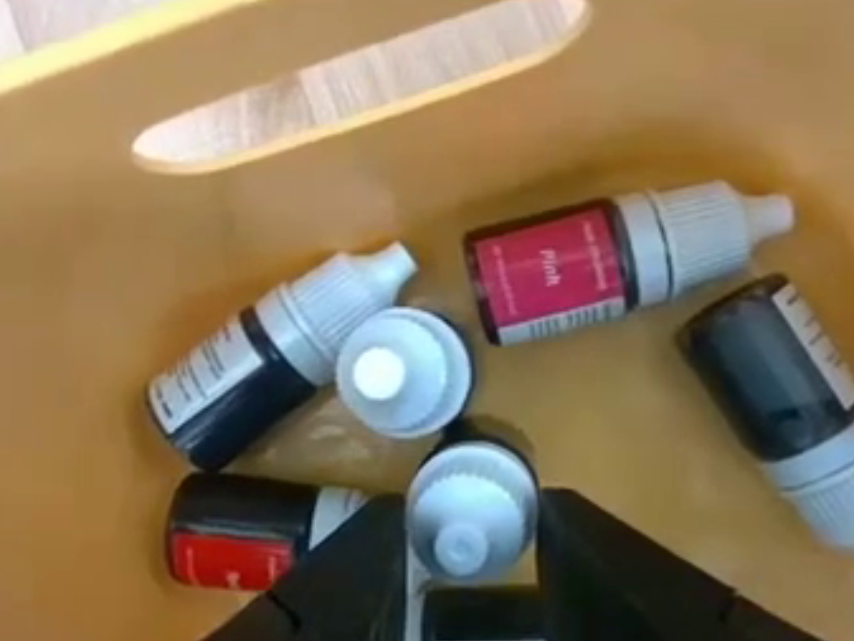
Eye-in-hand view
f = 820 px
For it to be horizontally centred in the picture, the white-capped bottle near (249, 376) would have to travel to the right.
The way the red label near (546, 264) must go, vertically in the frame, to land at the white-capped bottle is down.
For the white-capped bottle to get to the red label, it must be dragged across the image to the right.
